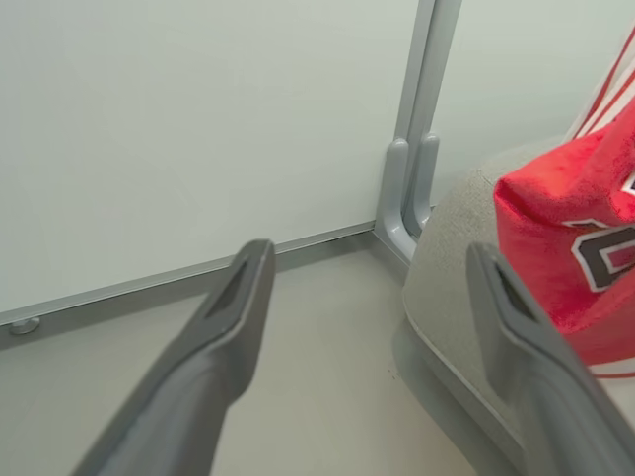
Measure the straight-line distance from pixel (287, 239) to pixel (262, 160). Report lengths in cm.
15.4 centimetres
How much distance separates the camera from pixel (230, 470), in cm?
That's 56.6 centimetres.
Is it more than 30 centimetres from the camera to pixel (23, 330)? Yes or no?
Yes
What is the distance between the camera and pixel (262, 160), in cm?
Estimated at 69.9 centimetres.
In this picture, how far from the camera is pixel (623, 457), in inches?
That's 2.5 inches.
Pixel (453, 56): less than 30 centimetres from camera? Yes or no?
No
